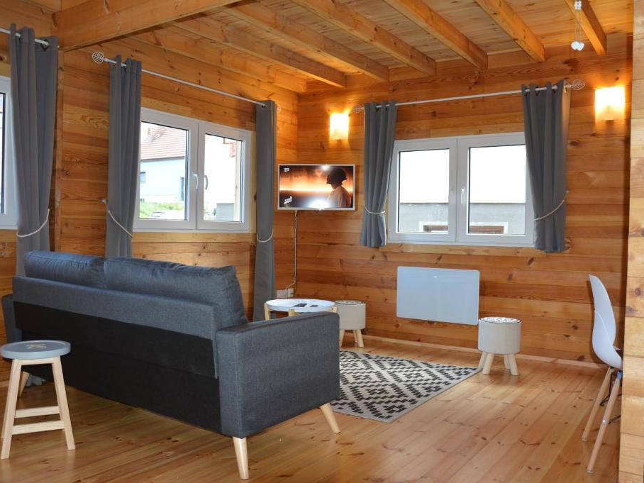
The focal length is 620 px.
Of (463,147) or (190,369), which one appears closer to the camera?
(190,369)

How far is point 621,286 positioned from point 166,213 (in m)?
3.89

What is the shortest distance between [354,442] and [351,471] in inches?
15.1

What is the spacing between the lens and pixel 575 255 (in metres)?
5.20

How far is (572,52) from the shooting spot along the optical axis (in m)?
5.25

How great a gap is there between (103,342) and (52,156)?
1799 mm

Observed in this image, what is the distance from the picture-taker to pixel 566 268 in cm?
525

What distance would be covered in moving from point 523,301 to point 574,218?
0.84 m

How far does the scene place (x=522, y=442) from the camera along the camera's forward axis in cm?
330

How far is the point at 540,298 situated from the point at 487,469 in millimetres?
2750

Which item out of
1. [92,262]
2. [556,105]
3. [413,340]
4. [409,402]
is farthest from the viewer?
[413,340]

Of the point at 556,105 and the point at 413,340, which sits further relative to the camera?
the point at 413,340

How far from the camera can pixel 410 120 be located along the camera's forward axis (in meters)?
6.09

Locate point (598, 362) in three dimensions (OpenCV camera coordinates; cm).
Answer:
(230, 100, 511)

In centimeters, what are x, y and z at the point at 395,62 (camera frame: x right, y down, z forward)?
(71, -174, 598)

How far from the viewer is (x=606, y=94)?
16.6 ft

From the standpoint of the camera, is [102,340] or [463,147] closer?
[102,340]

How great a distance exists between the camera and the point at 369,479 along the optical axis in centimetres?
278

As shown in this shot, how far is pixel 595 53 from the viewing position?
5154 millimetres

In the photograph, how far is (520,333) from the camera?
486 centimetres

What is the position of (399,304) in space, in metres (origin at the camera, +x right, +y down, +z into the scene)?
(0.75, 0.61, 5.98)

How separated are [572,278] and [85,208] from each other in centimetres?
400

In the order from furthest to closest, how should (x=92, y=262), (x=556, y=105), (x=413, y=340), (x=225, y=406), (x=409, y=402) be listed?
(x=413, y=340) > (x=556, y=105) > (x=409, y=402) > (x=92, y=262) > (x=225, y=406)
